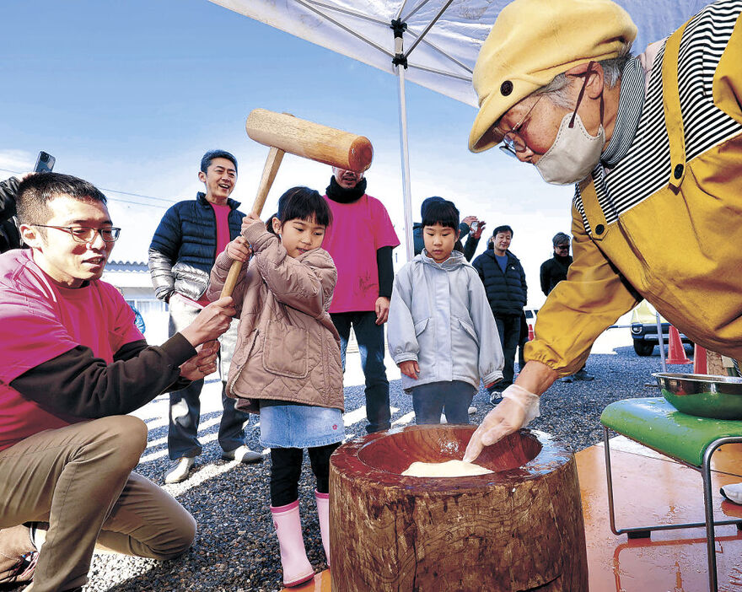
From the lens, the clear plastic glove at (x=503, y=420) is about 99 cm away.
When the pink rain boot at (x=324, y=520) and point (x=47, y=443) are compared by camera distance, the farther is the pink rain boot at (x=324, y=520).
For the white face mask at (x=571, y=153) versus the wooden mallet at (x=300, y=146), the deeper object is the wooden mallet.
Comparing point (x=25, y=429) with point (x=603, y=28), the object at greater depth is point (x=25, y=429).
The 3D distance between the white face mask at (x=571, y=153) and the wooden mallet at (x=300, y=146) comes to 63 cm.
The picture puts point (x=534, y=120) at a depth of 101 cm.
